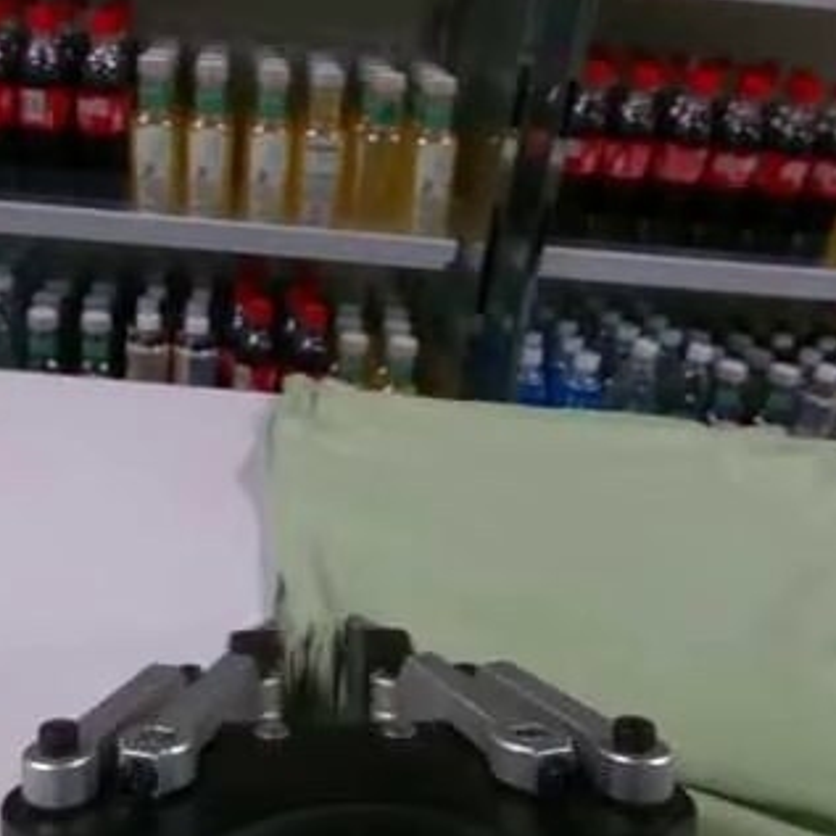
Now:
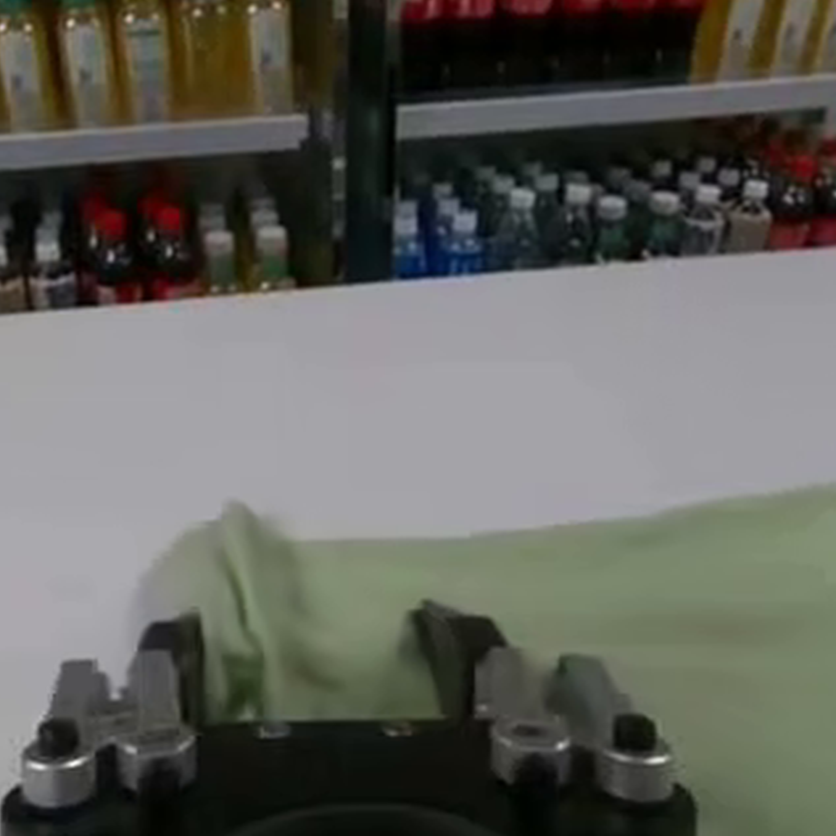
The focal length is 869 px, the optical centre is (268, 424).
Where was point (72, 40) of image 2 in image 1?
[258, 145]
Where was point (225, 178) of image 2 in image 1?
[359, 284]
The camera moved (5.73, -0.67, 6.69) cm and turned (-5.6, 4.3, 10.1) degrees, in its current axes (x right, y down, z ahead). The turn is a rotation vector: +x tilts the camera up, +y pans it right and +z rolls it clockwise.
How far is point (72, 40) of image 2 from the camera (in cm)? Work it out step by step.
In image 1: (258, 145)
Lens distortion: small
Without the rotation = (258, 145) rotated by (5.6, -4.3, -10.1) degrees = (133, 59)
Disparity in x = 133 - 72 = 61 px
Pixels from centre = 133 - 268 = -135 px
Depth = (focal length · move right - pixels from centre · move ahead) / disparity = (869 · 5.73 - (-135) · 6.69) / 61 = (4979.37 - (-903.15)) / 61 = 5882.52 / 61 = 96.4 cm
